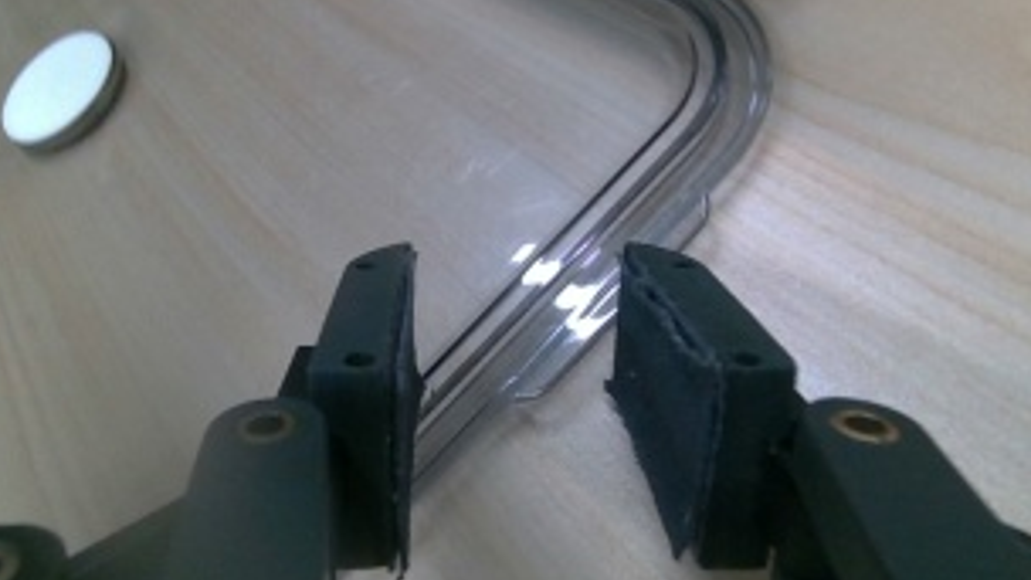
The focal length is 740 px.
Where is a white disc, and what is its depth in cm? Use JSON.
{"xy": [62, 89], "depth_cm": 19.2}
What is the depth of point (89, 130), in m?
0.188
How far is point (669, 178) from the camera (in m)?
0.121
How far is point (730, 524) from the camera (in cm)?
7.1
